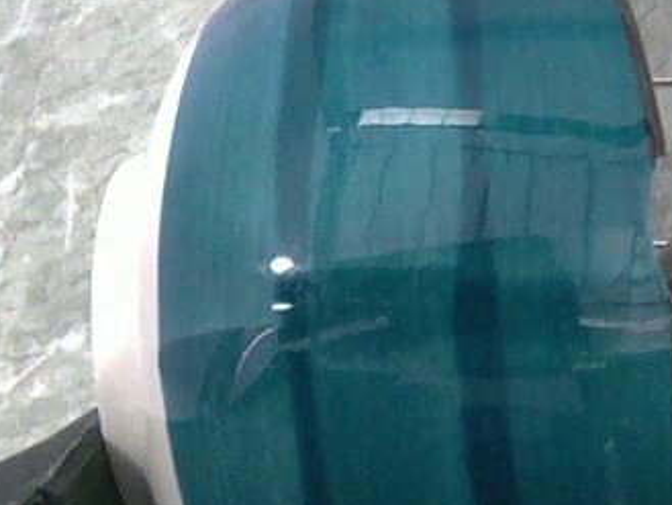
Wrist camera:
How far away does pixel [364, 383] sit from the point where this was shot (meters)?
0.083

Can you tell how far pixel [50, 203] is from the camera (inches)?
12.7

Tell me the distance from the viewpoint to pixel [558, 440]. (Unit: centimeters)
7.9

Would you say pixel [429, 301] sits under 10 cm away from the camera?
Yes

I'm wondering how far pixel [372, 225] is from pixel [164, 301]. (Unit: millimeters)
23

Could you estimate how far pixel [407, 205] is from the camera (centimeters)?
8.4

